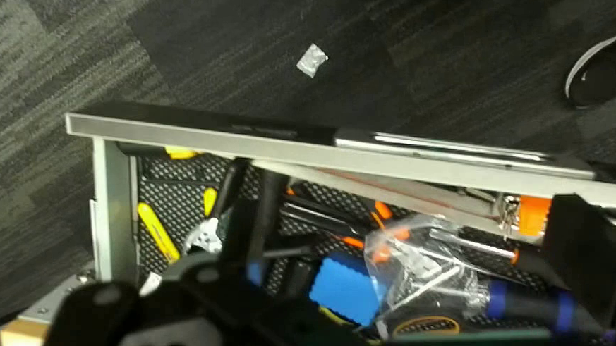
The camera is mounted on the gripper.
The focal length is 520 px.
Input: I'd like the distance from the camera to the spot at column 461, row 62. No need to be exact. Use a full sentence.
Output: The camera depth at the spot at column 461, row 62 is 117 centimeters.
Input: How far does the spot at column 528, row 306 lie from the point of view of this shot? No need to be exact. Use a full sentence.
Output: Along the camera's viewing axis, the spot at column 528, row 306 is 46 centimeters out.
Input: Estimate the distance from the camera to the blue block at column 344, row 289. No need to be exact. Use a full sentence.
Output: The blue block at column 344, row 289 is at a depth of 48 centimeters.
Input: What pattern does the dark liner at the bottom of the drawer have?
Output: A grid of small holes or dots
Input: How far does the camera sit from the spot at column 165, row 239? No need to be exact. Use a full sentence.
Output: From the viewpoint of this photo, the spot at column 165, row 239 is 54 centimeters away.
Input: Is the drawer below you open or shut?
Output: The drawer is open.
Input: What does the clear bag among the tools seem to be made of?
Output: It seems to be made of thin, see-through plastic.
